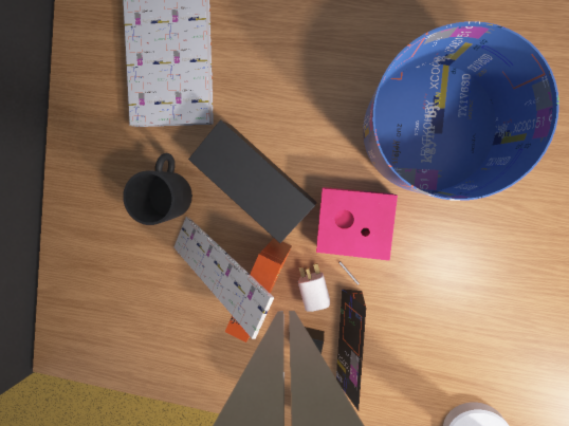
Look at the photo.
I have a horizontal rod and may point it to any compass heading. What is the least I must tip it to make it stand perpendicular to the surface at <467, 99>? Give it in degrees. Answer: 90°
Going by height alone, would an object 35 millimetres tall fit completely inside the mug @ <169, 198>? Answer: yes
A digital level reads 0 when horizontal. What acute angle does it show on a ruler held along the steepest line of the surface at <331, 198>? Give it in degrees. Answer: 0°
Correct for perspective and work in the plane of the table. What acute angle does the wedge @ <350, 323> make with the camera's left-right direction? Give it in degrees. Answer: 87°
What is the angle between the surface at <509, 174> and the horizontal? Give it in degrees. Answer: 90°
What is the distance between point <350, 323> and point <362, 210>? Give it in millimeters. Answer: 162 millimetres
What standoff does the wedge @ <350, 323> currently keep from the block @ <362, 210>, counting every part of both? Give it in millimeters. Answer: 59 millimetres
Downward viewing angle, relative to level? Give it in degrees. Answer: 80°
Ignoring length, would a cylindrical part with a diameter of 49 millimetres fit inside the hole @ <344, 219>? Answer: no
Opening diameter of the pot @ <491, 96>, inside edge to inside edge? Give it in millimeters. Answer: 174 millimetres
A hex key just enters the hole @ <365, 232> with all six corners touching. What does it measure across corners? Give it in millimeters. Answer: 12 millimetres
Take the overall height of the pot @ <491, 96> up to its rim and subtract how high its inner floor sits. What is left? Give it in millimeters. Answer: 134 millimetres
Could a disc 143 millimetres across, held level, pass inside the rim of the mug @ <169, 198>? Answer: no
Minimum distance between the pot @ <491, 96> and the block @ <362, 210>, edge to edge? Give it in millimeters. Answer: 12 millimetres
